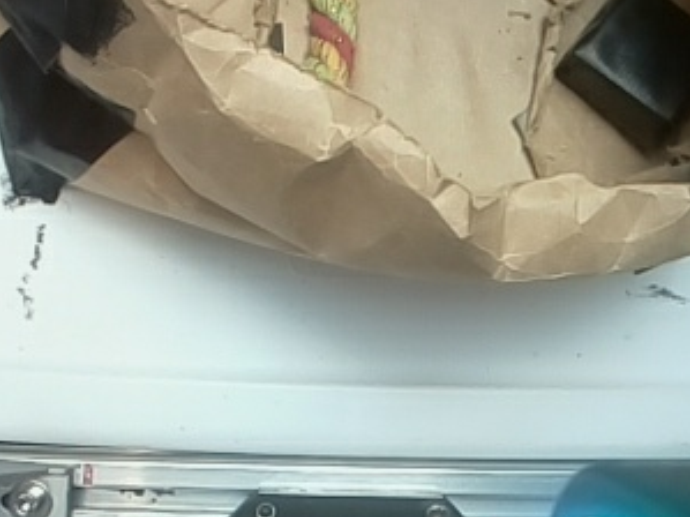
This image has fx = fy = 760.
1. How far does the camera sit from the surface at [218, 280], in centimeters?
roughly 28 centimeters
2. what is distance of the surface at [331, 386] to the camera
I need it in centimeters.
roughly 28 centimeters
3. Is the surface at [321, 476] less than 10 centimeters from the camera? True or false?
false
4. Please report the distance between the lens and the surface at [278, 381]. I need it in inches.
roughly 11 inches
